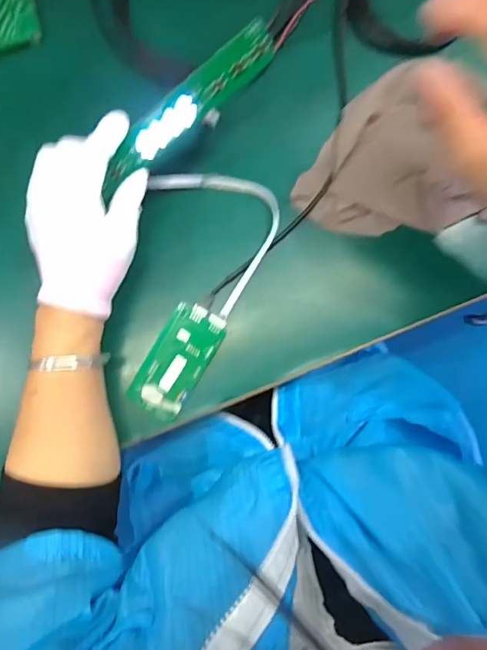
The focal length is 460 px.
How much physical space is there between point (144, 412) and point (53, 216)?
17.4 centimetres

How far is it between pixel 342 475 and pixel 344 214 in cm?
21.9

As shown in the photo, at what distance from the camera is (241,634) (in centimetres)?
19.3

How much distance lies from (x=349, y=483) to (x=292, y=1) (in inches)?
15.39

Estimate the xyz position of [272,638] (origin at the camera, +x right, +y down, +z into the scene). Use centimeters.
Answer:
(1.2, 13.8, 19.6)

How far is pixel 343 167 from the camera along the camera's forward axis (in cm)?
41.0

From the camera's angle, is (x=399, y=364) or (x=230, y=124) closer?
(x=230, y=124)

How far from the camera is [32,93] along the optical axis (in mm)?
421

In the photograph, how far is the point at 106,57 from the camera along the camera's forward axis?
0.418 metres

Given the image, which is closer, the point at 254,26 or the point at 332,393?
the point at 254,26

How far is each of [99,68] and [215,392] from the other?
30.7 centimetres

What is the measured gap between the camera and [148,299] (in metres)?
0.429

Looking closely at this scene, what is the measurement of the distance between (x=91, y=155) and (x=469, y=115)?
232 mm

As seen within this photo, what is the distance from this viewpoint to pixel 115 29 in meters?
0.422

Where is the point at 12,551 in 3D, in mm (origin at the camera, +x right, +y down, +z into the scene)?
(-169, 166, 304)

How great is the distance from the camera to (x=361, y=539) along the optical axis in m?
0.250

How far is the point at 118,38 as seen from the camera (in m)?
0.421

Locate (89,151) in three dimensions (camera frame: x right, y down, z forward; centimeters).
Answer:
(-11.0, -11.9, 32.1)

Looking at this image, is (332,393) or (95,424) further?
(332,393)

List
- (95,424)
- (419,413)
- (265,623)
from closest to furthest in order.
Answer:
(265,623) → (95,424) → (419,413)

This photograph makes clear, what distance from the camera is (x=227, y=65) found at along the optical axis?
33.9cm

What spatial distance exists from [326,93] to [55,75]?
0.242 metres

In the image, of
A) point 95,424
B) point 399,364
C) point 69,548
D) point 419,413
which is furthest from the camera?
point 399,364
